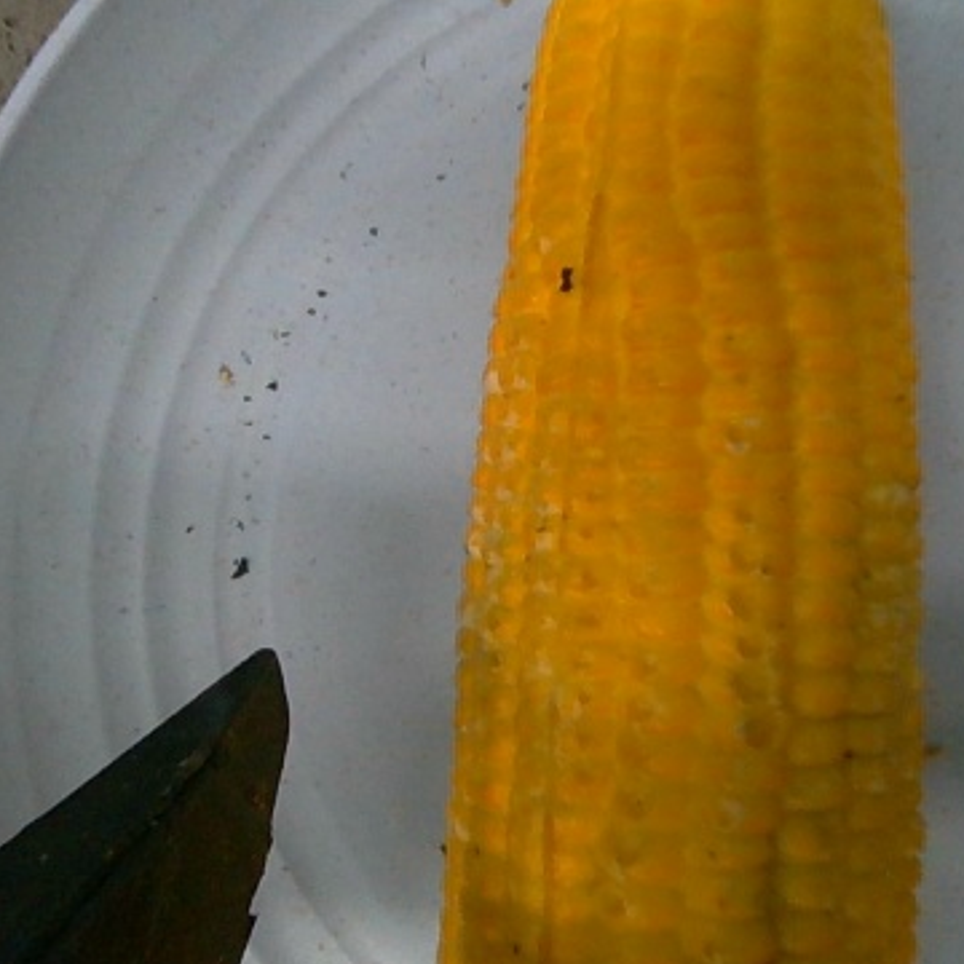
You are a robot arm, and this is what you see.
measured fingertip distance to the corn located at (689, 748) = 0.3 inches
